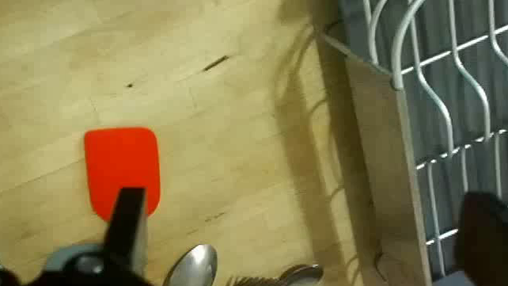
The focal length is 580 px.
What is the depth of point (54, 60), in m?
0.405
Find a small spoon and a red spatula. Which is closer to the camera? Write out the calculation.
Small spoon: at (191, 276), depth ≈ 51.7 cm
Red spatula: at (120, 149), depth ≈ 44.5 cm
Depths: 44.5 < 51.7
Closer to the camera: red spatula
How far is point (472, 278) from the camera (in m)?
0.152
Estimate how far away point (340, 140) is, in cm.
49.6
